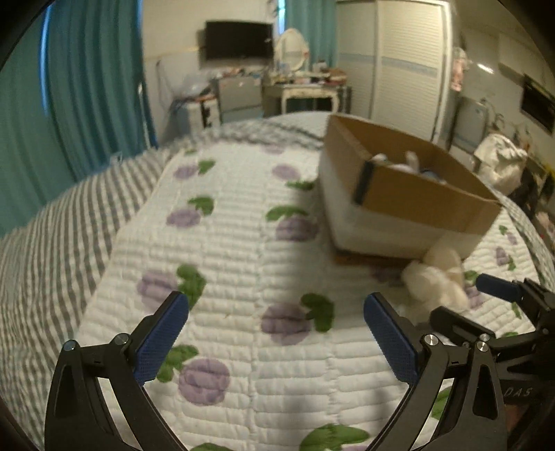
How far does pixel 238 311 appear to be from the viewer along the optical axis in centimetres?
18.9

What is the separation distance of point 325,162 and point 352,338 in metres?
0.206

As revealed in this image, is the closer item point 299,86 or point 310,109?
point 299,86

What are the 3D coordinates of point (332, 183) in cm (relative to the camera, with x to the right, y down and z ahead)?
(6.3, -5.5, 22.5)

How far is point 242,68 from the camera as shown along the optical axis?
4.834ft

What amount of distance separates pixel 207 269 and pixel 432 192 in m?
0.221

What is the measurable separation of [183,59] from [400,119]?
226.2 cm

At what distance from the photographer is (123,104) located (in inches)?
49.69

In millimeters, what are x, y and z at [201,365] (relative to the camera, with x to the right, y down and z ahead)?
(-62, 112, 150)

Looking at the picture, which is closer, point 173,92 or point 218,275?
point 218,275

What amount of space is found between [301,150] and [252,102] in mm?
1594

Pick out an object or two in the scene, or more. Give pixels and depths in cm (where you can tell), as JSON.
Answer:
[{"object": "grey striped sheet", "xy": [52, 226]}, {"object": "box", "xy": [416, 194], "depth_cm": 14.3}, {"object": "cream toy", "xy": [437, 277], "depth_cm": 13.0}]

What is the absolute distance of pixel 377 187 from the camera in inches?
5.74

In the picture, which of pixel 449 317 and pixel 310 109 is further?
pixel 310 109

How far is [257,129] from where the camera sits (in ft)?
1.526

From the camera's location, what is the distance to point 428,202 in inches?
5.73

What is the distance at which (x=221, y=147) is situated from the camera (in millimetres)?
367

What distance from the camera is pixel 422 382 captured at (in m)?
0.042
